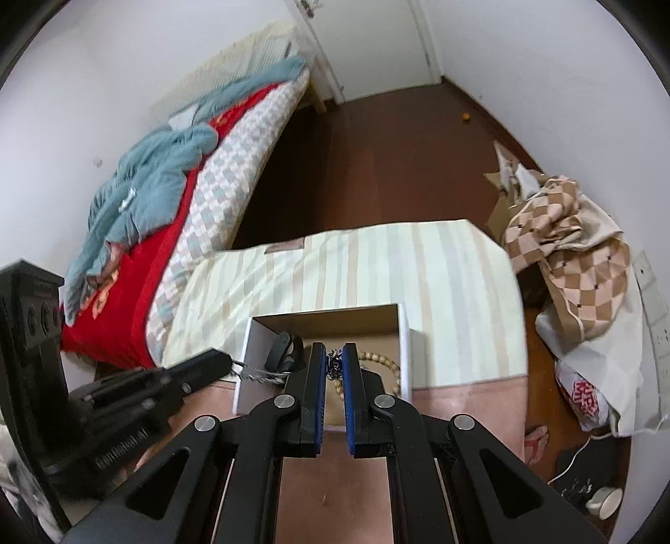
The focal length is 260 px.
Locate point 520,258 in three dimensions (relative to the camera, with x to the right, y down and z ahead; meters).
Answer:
(0.418, -0.058, 0.465)

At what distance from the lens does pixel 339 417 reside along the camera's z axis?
10.51 inches

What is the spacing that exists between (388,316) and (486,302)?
0.12 meters

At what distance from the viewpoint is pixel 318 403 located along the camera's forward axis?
0.267ft

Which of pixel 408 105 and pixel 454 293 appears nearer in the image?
pixel 454 293

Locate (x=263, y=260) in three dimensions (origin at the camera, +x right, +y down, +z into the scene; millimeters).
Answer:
(-119, -42, 429)

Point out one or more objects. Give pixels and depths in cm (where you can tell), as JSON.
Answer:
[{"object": "wooden bead bracelet", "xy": [379, 368]}, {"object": "open white box", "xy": [405, 356], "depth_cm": 21.2}]

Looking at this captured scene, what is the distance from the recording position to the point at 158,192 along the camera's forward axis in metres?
0.60

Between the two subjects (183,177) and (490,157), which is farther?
(490,157)

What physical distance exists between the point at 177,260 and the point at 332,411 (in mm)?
486

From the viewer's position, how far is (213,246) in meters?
0.57

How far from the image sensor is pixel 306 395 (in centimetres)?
8.5

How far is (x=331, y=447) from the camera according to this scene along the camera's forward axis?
25.3 cm

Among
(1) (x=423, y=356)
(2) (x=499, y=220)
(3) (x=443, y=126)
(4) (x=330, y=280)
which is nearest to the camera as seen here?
(1) (x=423, y=356)

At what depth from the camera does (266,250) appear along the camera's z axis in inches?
17.36

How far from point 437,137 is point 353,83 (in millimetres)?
1066

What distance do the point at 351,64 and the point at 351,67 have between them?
0.97 inches

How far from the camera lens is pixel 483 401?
22.0 centimetres
